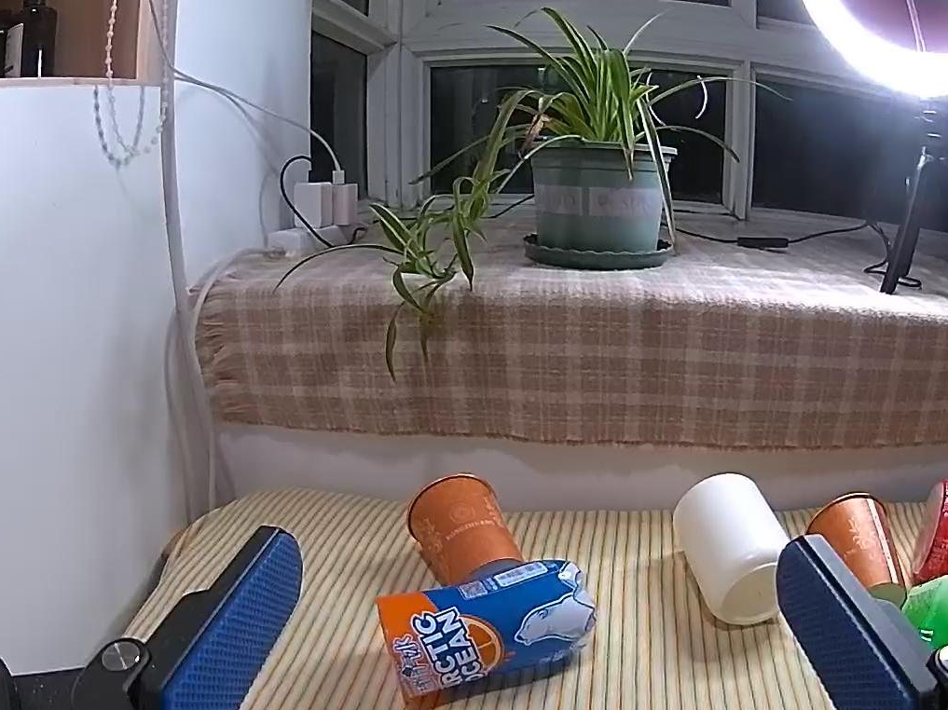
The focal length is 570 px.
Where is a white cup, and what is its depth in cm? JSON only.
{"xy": [731, 539], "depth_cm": 34.8}
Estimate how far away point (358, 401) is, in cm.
47.6
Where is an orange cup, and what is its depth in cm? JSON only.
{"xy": [457, 525], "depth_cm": 37.7}
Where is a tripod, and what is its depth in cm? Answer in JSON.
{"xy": [933, 172], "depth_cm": 44.7}
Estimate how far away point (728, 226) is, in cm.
102.9
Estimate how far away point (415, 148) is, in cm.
109.0
